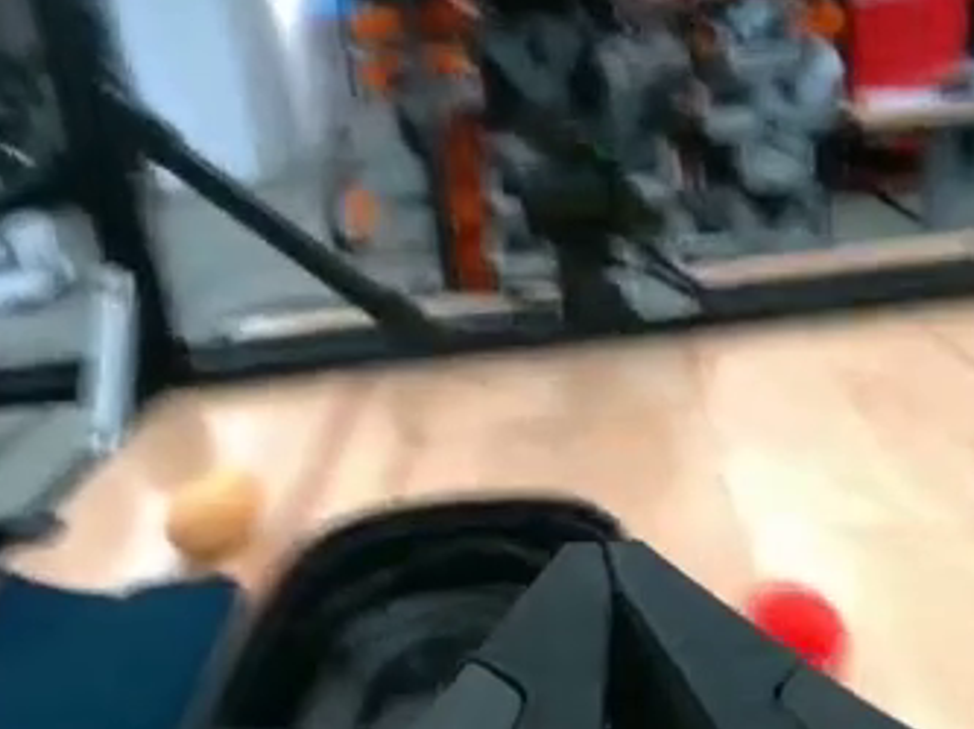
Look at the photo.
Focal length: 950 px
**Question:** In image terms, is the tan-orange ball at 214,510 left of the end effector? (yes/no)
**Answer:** Yes

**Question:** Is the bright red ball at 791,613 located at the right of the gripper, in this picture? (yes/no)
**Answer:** Yes

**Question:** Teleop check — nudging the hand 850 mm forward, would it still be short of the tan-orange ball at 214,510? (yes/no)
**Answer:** No

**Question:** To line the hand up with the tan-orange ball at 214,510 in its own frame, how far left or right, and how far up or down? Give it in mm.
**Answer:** 167 mm left / 170 mm down

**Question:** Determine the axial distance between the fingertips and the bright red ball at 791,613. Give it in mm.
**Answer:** 213 mm

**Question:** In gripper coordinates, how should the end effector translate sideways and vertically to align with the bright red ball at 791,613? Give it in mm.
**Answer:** 97 mm right / 140 mm down

